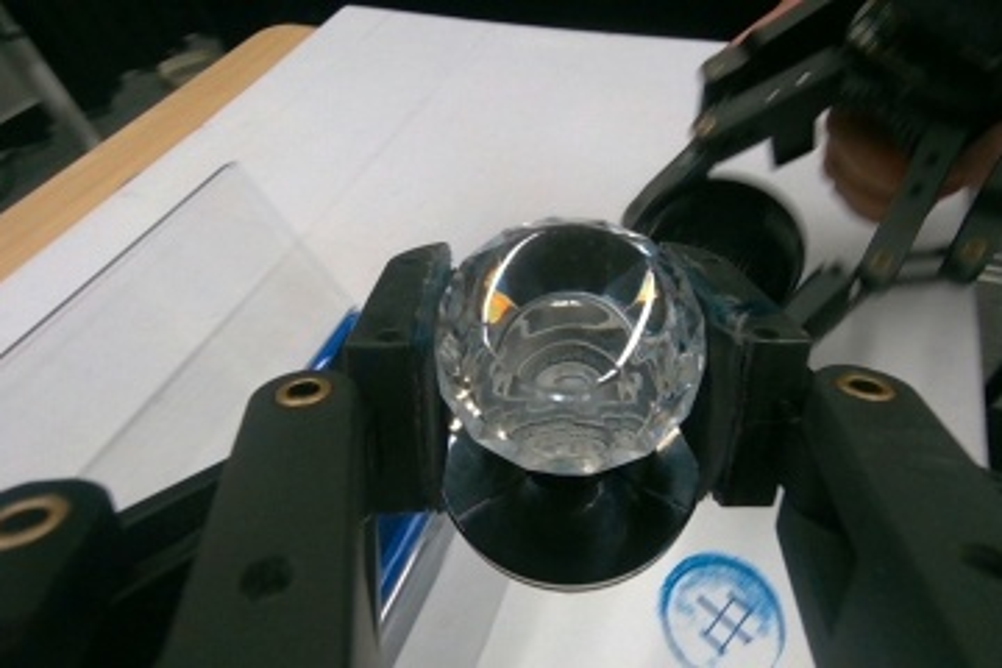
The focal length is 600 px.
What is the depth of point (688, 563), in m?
0.21
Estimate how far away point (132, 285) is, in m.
0.21
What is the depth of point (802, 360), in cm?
8.1
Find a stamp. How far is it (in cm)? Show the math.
Pixel: (722, 619)
Edge pixels: (661, 610), (780, 610)
Size in pixels = 780 − 661 = 119 px
Real size ≈ 4.0 cm
Distance = focal length × real size / size in pixels = 600 × 4.0 / 119 = 20.2 cm
